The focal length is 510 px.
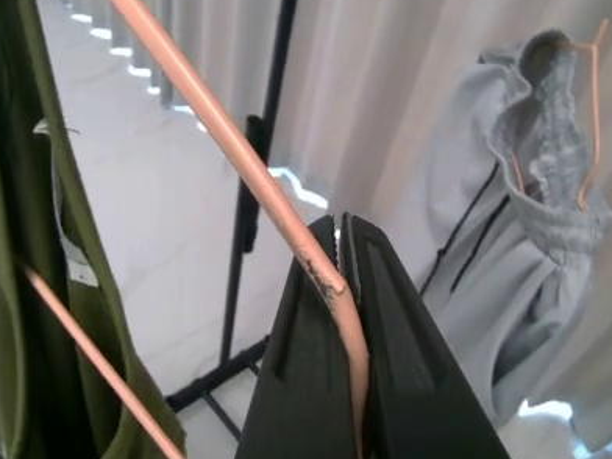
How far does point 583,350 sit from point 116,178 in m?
1.523

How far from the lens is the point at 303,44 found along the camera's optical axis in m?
1.602

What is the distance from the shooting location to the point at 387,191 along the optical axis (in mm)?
1608

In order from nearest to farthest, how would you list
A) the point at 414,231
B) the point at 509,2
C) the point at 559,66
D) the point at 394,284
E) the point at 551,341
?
the point at 394,284, the point at 551,341, the point at 559,66, the point at 414,231, the point at 509,2

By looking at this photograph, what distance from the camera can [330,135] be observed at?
167.8cm

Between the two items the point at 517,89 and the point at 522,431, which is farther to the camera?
the point at 522,431

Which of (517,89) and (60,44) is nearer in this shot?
(517,89)

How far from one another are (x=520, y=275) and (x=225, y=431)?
3.176ft

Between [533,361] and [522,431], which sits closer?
[533,361]

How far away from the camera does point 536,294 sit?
1.267 feet

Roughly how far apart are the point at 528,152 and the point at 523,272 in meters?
0.152

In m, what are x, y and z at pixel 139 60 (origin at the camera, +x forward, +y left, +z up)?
(2.206, 0.728, 0.741)

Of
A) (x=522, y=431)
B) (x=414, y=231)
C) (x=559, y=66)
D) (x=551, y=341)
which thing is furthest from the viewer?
(x=522, y=431)

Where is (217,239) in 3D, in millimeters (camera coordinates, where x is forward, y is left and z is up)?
(1652, 289, -33)

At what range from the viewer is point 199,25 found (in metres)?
1.870

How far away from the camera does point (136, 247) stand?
155.2 centimetres

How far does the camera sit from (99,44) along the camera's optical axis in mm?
2349

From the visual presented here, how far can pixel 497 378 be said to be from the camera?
16.37 inches

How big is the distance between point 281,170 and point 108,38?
3.934ft

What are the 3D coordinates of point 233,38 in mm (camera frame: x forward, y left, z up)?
(1772, 254, 668)

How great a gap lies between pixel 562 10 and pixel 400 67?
433mm

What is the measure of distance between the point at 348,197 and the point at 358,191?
3.9 centimetres

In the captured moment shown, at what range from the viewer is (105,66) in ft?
7.328
